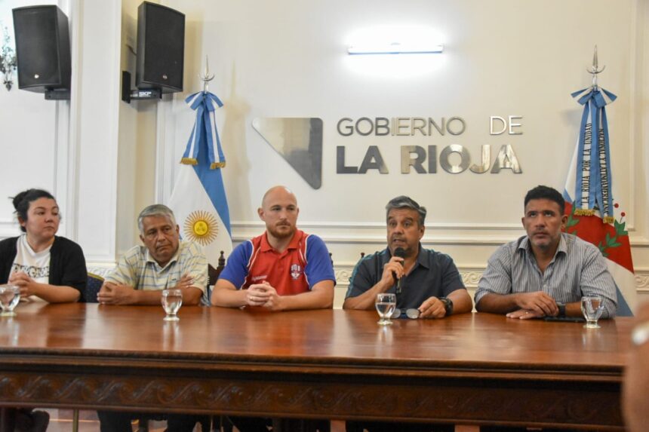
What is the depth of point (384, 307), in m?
2.193
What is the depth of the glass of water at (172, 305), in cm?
221.9
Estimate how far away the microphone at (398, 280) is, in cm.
284.4
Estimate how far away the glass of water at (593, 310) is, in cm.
218.2
